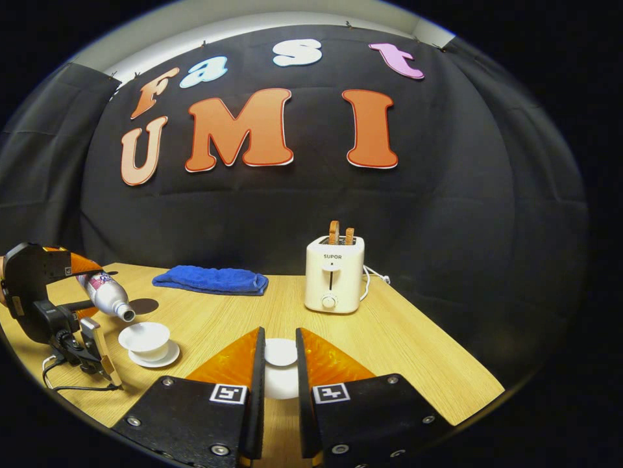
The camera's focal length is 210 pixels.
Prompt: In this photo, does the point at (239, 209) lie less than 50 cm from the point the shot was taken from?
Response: No

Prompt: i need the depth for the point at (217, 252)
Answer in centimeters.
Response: 63.6 cm

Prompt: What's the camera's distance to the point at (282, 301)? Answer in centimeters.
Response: 47.2 cm

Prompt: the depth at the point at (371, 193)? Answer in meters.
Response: 0.552 m

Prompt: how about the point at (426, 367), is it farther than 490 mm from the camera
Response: No

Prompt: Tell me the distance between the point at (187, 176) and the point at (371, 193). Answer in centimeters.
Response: 58.9 cm

